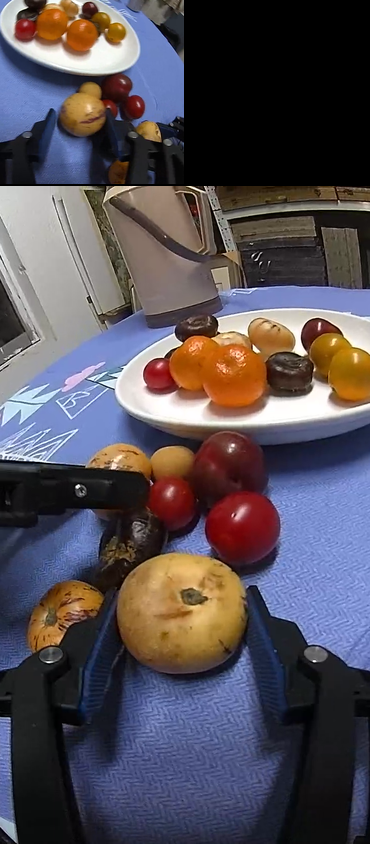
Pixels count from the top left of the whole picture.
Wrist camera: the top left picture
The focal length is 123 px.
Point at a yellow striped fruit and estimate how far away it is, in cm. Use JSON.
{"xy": [82, 115], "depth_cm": 10.1}
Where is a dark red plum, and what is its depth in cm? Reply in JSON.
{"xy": [117, 87], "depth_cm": 13.9}
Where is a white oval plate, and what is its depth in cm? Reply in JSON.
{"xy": [100, 62], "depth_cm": 18.7}
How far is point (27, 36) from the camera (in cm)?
15.1
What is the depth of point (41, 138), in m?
0.075
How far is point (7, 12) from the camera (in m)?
0.155
